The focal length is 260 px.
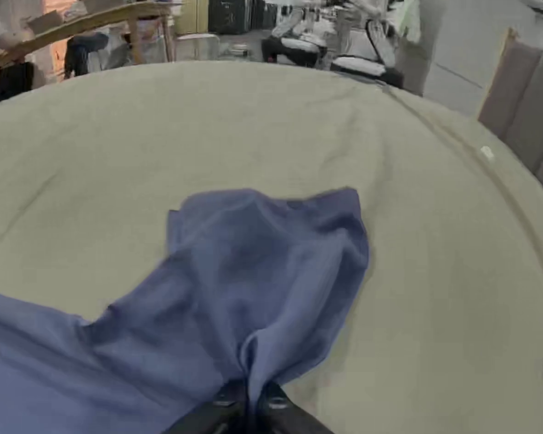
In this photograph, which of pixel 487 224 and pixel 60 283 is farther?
pixel 487 224

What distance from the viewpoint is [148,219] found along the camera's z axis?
0.18 meters

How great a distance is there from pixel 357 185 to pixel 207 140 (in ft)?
0.55

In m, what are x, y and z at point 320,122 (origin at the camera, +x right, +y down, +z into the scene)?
(0.069, -0.135, 0.357)

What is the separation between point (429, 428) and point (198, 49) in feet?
8.45

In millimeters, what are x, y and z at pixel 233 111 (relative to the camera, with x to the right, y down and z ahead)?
(-52, -153, 358)

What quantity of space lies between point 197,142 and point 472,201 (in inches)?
13.38

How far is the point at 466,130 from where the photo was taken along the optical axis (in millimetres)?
535

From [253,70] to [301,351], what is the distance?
649 mm

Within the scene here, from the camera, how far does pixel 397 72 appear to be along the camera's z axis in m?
2.14

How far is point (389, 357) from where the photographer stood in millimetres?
127

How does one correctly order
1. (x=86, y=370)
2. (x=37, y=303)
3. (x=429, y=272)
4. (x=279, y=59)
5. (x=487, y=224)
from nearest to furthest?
1. (x=86, y=370)
2. (x=37, y=303)
3. (x=429, y=272)
4. (x=487, y=224)
5. (x=279, y=59)

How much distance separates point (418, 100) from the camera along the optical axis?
24.75 inches

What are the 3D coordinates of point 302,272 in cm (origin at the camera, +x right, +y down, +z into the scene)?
(1.7, 3.0, 13.9)

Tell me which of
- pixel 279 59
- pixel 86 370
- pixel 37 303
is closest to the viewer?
pixel 86 370

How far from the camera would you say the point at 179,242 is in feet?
0.51

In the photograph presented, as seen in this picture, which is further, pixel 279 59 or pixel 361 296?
pixel 279 59

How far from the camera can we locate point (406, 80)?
2622 mm

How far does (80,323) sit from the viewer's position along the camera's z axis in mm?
110

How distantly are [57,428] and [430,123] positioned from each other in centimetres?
67.8

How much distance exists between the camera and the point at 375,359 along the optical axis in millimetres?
126

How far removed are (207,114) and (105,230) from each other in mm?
233

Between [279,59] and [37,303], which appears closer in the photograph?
[37,303]
